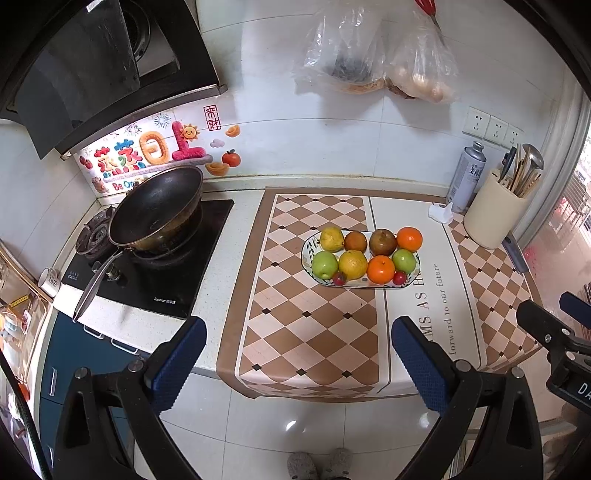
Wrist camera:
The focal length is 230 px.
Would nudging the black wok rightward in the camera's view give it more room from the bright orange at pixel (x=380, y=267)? no
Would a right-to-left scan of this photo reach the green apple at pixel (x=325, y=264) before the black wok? yes
